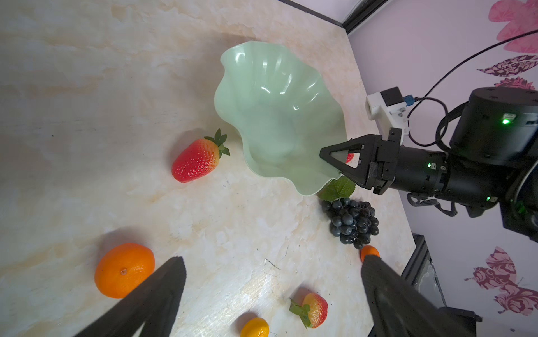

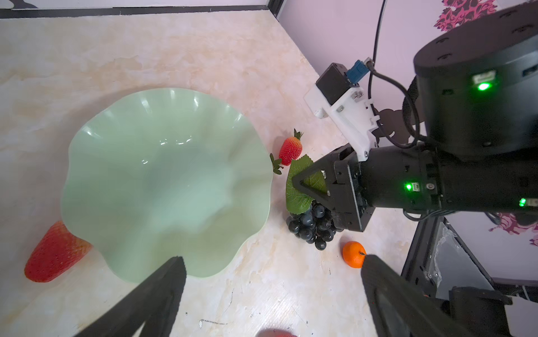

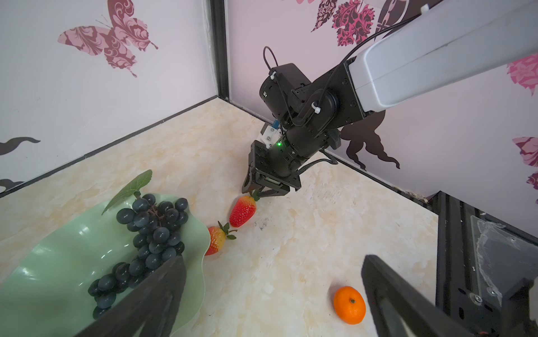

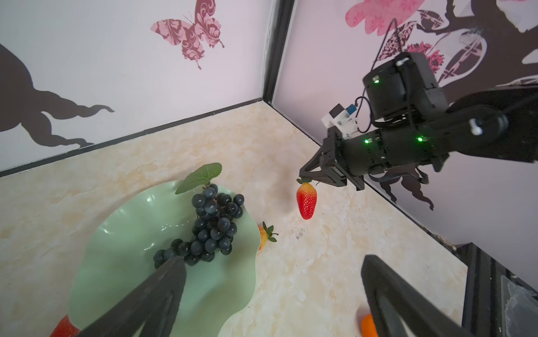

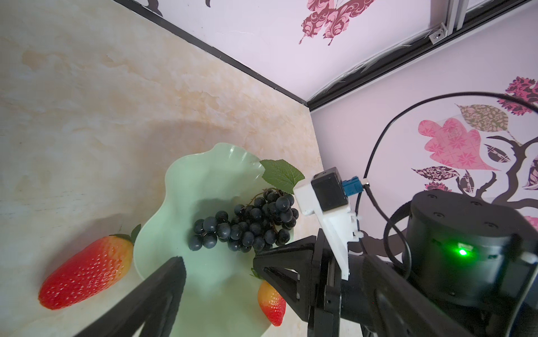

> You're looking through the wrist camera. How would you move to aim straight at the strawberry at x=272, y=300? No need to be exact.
0.00 metres to the right and 0.17 metres down.
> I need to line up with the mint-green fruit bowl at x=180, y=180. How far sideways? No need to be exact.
0.10 metres to the left.
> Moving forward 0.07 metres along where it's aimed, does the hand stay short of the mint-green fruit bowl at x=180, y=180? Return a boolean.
True
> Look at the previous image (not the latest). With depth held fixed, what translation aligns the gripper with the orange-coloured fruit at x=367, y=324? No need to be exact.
0.15 metres to the right and 0.25 metres down.
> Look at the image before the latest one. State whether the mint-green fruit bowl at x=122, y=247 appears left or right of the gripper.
Left.
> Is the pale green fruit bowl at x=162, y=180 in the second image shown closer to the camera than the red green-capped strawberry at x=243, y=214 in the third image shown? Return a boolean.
True
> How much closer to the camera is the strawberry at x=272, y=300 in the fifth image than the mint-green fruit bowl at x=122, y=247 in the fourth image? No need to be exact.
0.04 metres.
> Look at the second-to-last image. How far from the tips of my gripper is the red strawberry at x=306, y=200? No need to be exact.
About 0.24 metres.
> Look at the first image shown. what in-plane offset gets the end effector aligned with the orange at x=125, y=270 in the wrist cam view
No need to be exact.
0.13 metres to the left and 0.07 metres down.
